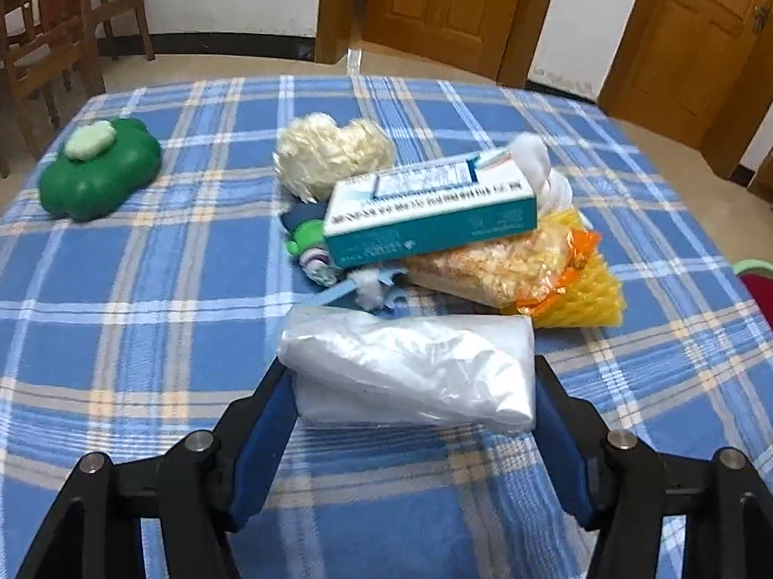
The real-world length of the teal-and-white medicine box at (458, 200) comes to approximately 8.7 centimetres.
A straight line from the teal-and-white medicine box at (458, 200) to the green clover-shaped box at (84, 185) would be 21.8 centimetres long.
